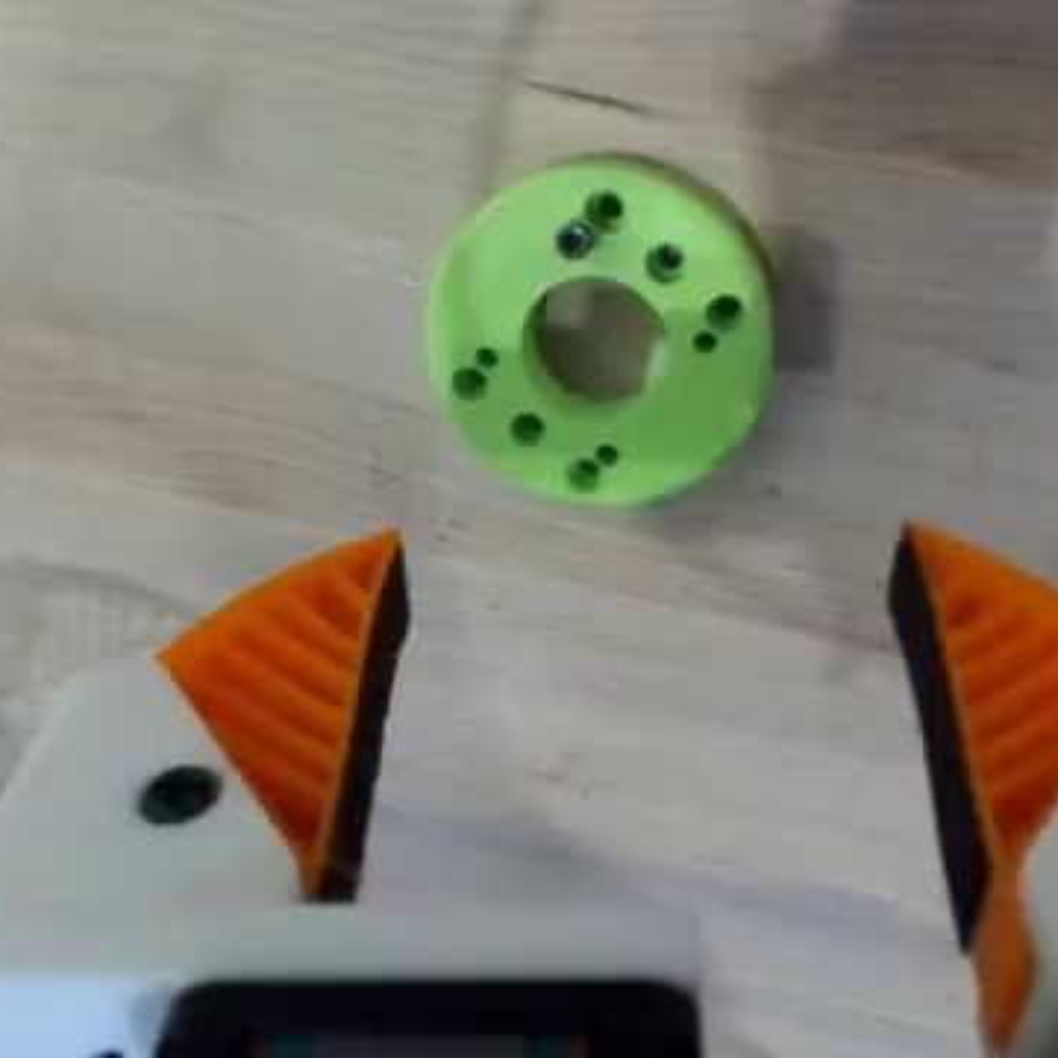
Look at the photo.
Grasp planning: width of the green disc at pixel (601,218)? Looks like 0.09 meters.
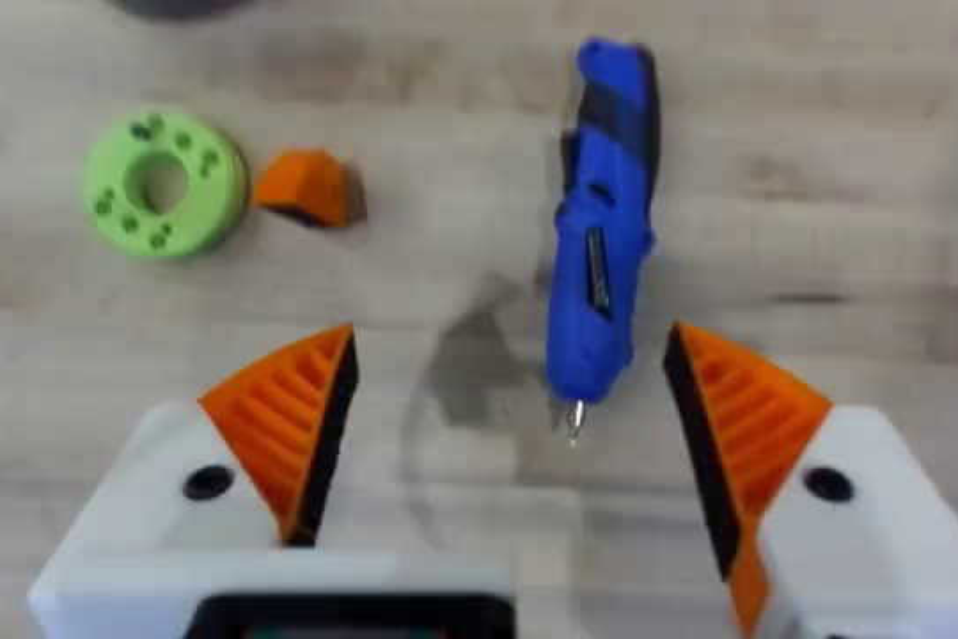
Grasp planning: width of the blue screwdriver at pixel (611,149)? Looks like 0.05 meters.
